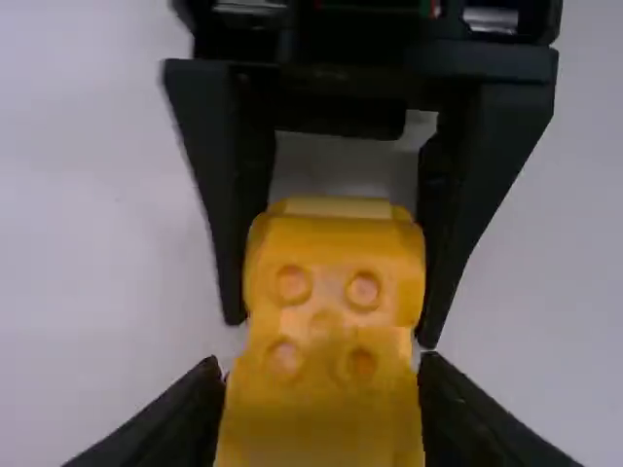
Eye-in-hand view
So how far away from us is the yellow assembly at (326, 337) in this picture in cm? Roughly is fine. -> 10 centimetres
